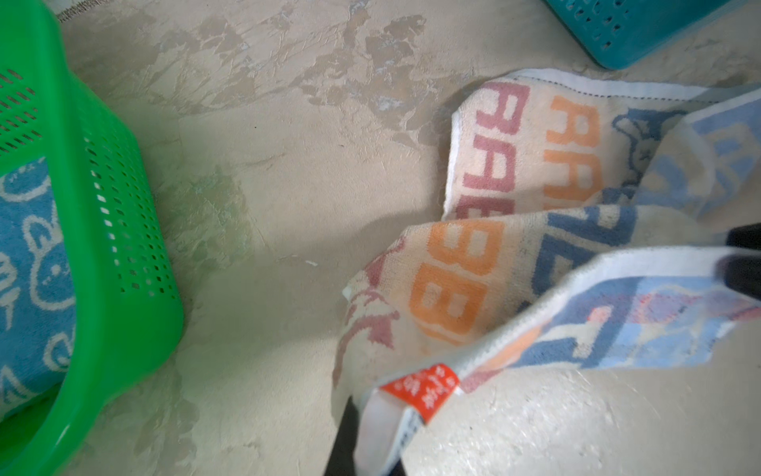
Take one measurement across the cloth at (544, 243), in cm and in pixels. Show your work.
Physical size ≈ 19.1 cm
Edges: (488, 82), (587, 367)
Apparent size = √((587 − 488)² + (367 − 82)²) = 302 px
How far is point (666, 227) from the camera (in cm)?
14.1
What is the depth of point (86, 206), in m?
0.115
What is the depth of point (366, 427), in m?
0.070
